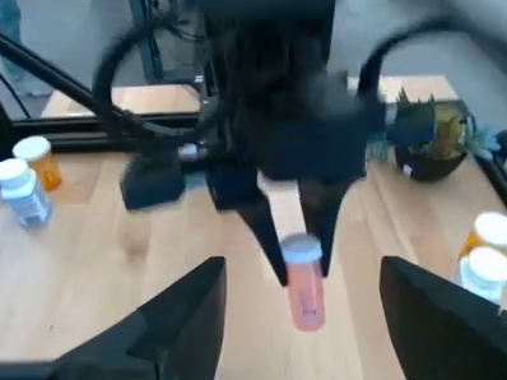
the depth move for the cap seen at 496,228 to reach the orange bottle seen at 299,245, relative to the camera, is closer
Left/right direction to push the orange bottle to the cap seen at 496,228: right.
